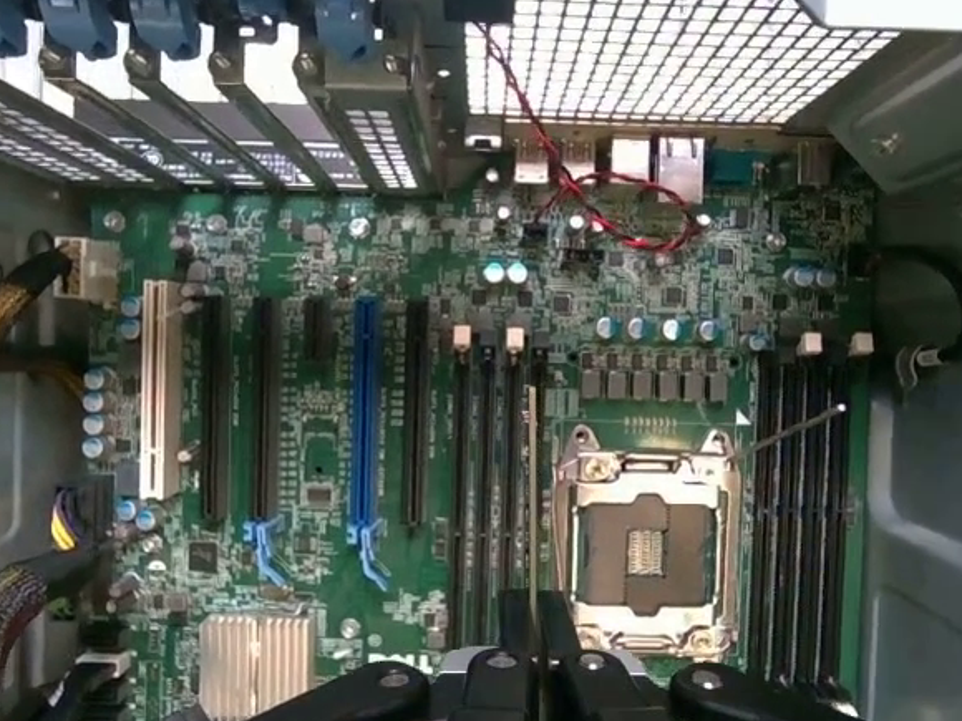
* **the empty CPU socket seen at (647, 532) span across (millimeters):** 74
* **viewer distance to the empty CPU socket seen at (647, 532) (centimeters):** 27
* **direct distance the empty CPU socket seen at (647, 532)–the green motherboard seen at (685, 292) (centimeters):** 10
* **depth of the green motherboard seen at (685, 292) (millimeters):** 269
